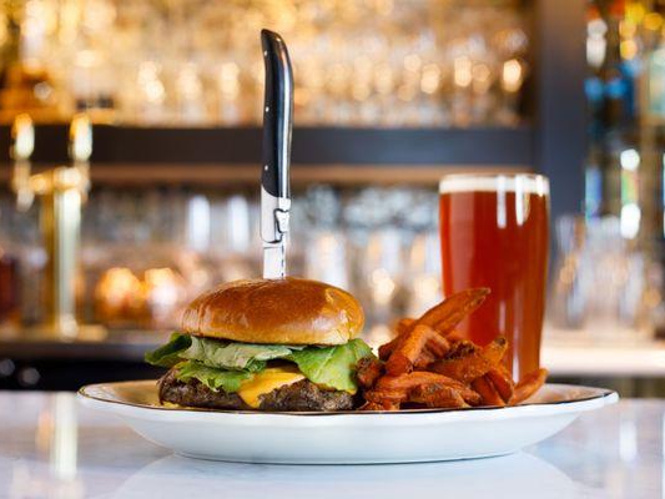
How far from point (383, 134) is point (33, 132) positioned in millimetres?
928

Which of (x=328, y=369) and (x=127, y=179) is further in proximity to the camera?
(x=127, y=179)

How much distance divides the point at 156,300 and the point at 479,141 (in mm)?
956

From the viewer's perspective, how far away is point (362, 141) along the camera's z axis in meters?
3.05

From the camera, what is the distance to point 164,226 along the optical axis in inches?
132

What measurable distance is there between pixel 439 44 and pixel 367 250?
0.65 meters

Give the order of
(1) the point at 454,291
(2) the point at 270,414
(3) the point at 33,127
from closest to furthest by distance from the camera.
1. (2) the point at 270,414
2. (1) the point at 454,291
3. (3) the point at 33,127

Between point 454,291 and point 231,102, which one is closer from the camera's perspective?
point 454,291

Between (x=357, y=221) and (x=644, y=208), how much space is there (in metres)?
0.83

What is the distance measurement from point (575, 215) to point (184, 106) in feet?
3.63

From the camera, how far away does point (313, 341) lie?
75 centimetres

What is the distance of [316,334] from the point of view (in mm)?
751

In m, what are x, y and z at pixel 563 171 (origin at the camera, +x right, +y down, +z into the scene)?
(0.61, -0.21, 3.06)

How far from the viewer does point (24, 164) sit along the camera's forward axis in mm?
3058

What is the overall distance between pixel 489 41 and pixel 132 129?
1062 mm

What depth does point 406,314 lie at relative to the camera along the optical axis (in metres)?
3.21

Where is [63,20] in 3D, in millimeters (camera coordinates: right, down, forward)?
(-761, -647, 3256)

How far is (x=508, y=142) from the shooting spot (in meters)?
3.06

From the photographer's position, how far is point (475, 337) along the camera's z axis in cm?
103

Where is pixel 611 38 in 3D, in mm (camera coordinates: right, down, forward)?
(802, -607, 3311)

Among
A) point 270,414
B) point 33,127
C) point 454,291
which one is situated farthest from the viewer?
point 33,127

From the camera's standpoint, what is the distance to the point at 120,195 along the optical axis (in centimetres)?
338
